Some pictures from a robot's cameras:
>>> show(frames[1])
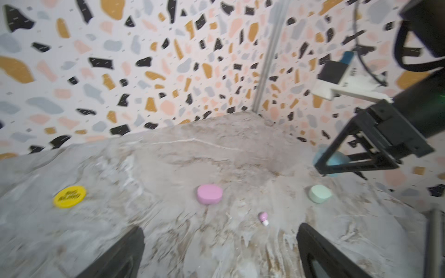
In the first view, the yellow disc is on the left.
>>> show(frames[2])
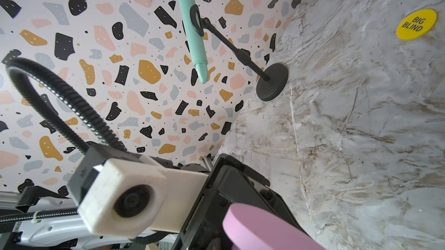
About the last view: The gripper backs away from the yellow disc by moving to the left.
